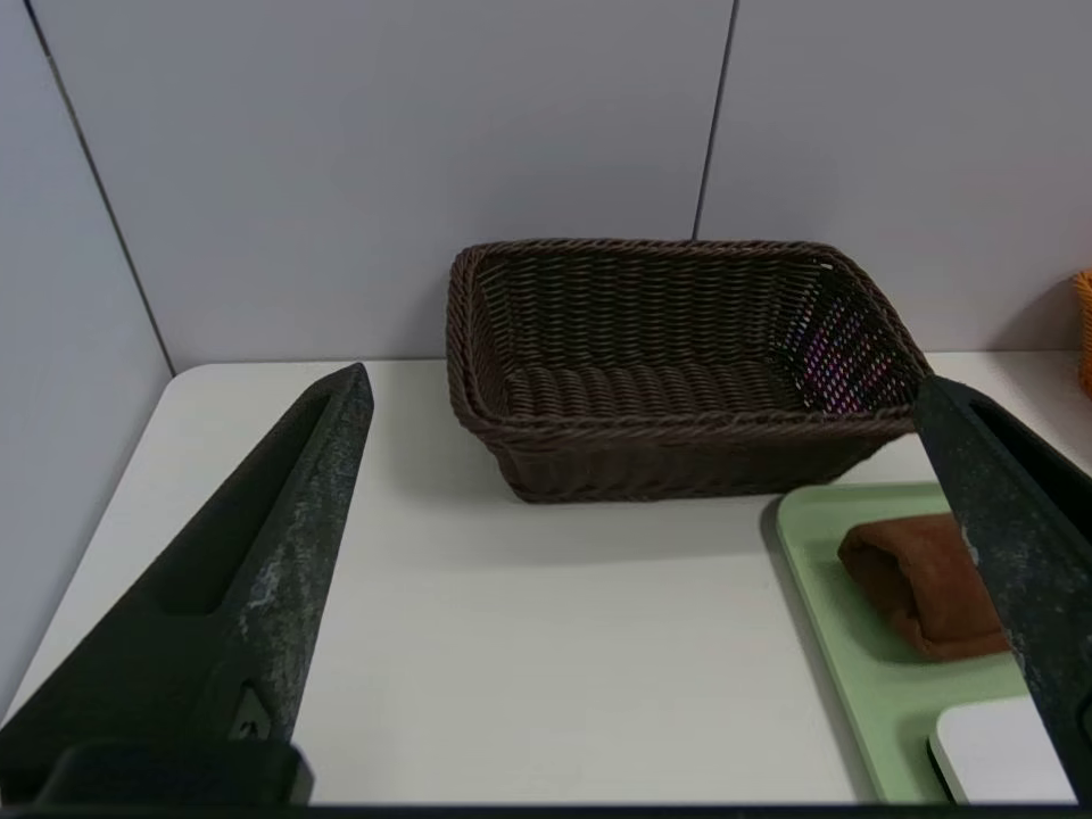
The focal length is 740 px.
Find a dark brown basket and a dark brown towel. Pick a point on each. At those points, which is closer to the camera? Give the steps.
Dark brown basket: at (679, 367), depth: about 58.2 cm
Dark brown towel: at (907, 555), depth: about 39.3 cm
Compare the depths: 39.3 < 58.2
Answer: dark brown towel
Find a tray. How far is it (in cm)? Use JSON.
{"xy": [896, 686], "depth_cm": 39.8}
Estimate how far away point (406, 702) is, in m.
0.38
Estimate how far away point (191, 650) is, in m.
0.07
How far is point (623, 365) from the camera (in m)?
0.58
